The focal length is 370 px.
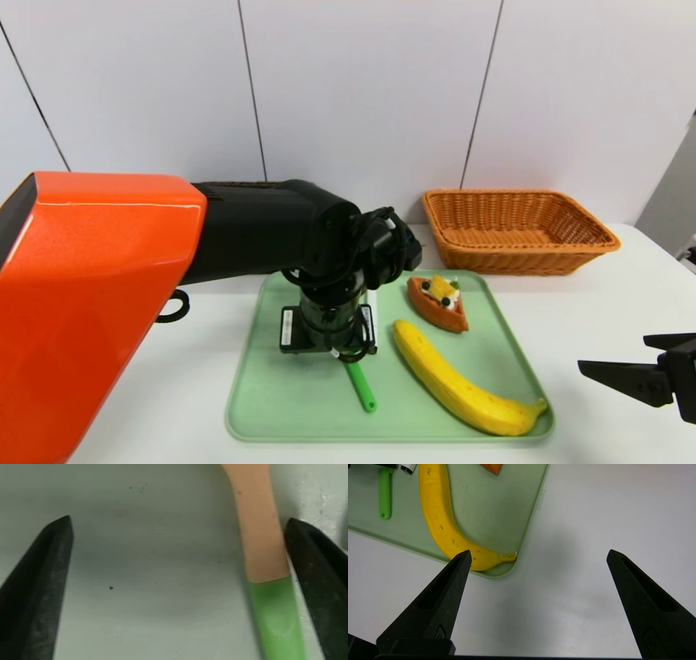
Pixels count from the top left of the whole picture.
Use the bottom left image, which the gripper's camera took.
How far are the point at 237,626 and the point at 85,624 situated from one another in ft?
0.195

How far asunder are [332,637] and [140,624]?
72mm

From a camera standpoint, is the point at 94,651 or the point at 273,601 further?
the point at 94,651

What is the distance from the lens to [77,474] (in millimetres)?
118

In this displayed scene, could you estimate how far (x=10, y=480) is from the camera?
4.67 inches

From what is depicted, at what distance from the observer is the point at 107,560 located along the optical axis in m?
0.132

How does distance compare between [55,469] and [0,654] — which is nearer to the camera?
[0,654]

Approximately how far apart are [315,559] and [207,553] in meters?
0.041

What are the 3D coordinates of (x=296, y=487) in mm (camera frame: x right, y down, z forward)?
(40, -24, 121)

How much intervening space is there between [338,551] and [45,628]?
8.0 cm

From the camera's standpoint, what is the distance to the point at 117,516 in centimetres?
12.5

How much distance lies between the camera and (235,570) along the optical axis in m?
0.134

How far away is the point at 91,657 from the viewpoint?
0.151m

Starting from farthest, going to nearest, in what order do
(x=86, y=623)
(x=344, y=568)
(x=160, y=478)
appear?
(x=86, y=623), (x=160, y=478), (x=344, y=568)

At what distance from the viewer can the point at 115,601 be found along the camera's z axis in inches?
5.49

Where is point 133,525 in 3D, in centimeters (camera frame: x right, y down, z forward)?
(-1.4, -1.3, 12.6)

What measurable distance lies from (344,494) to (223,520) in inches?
1.56

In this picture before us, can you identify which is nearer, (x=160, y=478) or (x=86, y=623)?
(x=160, y=478)

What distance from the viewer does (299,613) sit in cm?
14.2

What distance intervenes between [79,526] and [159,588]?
37mm

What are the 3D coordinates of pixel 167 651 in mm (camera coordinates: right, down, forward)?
(-3, 36, 150)

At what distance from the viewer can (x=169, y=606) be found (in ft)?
0.461

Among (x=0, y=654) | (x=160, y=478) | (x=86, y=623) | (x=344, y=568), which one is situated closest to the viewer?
(x=0, y=654)
